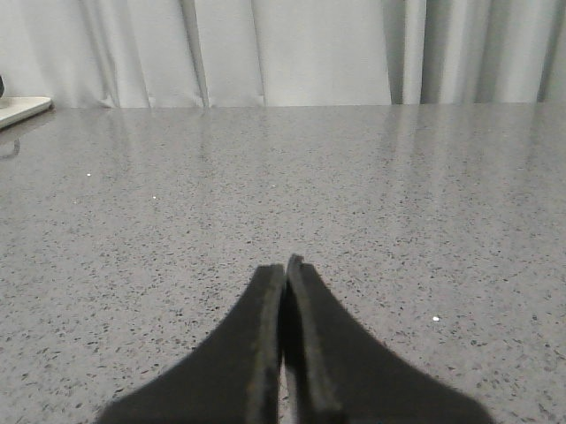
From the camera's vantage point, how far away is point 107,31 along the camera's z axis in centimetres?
66.0

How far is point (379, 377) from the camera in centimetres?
6.7

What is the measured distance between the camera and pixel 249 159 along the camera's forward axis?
0.460m

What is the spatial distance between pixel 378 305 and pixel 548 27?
590mm

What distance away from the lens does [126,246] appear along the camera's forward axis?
305 mm

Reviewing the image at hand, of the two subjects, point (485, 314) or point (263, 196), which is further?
point (263, 196)

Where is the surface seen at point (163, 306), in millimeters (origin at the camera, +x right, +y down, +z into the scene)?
(-67, 64, 243)

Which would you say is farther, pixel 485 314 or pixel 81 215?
pixel 81 215

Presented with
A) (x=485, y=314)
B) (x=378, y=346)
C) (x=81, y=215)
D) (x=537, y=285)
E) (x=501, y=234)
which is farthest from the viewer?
(x=81, y=215)

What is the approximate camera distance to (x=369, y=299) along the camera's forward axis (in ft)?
0.798

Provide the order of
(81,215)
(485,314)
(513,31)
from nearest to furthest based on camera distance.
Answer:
(485,314) < (81,215) < (513,31)

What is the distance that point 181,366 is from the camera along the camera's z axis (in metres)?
0.069

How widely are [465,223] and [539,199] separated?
3.22 inches

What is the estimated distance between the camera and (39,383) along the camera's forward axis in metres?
0.197

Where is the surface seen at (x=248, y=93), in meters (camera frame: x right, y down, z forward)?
(-0.055, -0.154, 0.673)

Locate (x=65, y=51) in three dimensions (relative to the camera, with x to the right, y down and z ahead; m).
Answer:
(-0.333, -0.214, 0.665)

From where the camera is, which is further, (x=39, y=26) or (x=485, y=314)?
(x=39, y=26)

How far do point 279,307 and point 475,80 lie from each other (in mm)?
681

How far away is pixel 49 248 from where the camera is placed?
30.6cm

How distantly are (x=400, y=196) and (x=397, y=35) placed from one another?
1.237 ft

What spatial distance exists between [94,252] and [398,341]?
20.7 cm

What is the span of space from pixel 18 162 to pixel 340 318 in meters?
0.493

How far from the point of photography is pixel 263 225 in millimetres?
325
